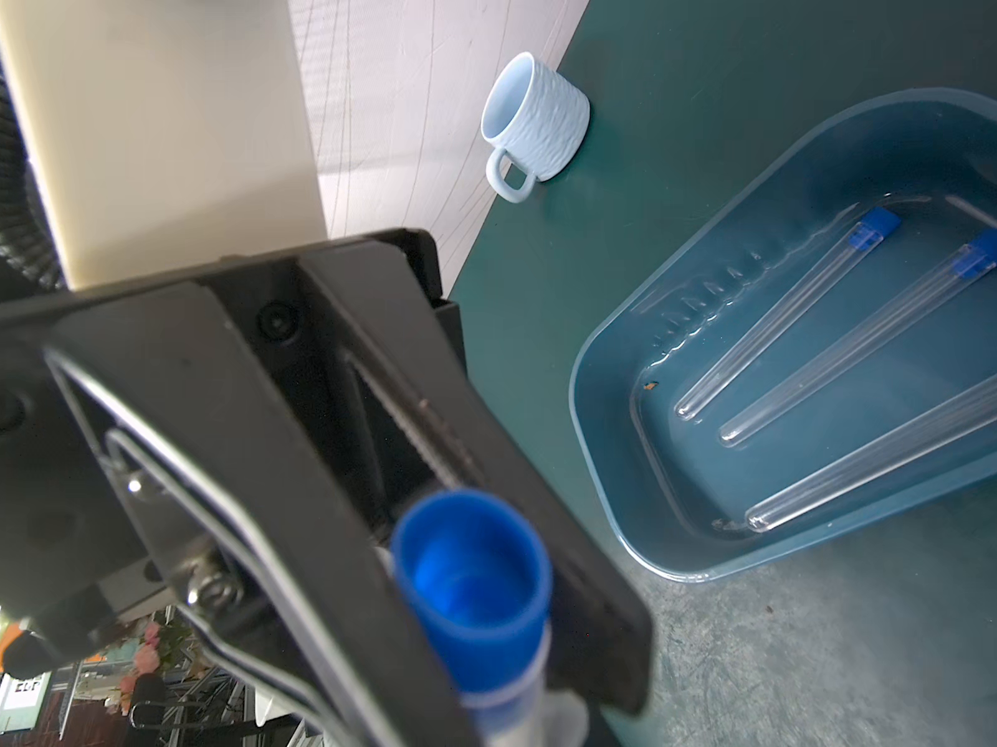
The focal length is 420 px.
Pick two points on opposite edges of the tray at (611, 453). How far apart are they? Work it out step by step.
True size ≈ 17.0 cm
Opposite edges: (772, 163), (906, 508)
Size in pixels = √((906 − 772)² + (508 − 163)²) = 370 px
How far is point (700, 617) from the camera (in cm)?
27.0
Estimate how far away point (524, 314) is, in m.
0.484
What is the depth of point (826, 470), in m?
0.235
